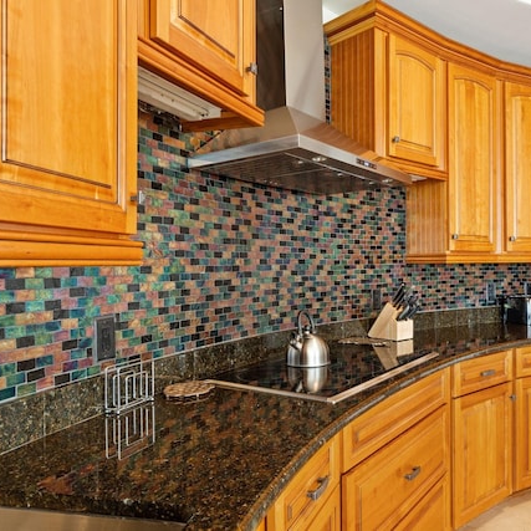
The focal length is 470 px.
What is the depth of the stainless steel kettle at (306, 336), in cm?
183.7
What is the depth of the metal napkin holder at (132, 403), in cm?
132.5
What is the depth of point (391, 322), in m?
2.443
